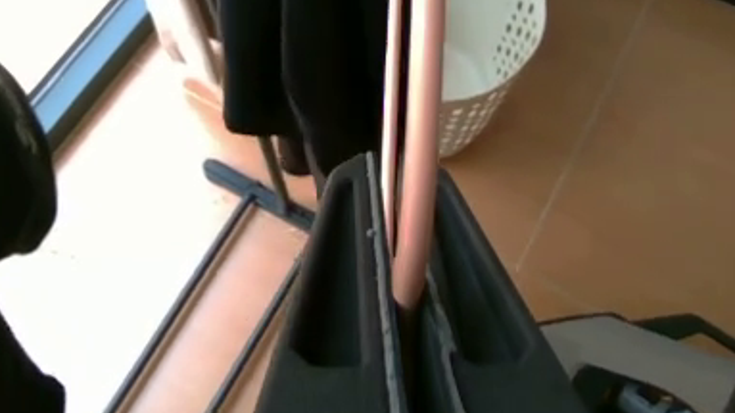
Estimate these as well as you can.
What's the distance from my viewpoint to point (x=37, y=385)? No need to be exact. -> ~0.5 meters
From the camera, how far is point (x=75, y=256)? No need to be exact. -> ~1.3 meters
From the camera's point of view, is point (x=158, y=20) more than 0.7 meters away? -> yes
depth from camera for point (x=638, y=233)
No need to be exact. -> ~1.3 meters
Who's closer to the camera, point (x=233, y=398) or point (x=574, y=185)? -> point (x=233, y=398)
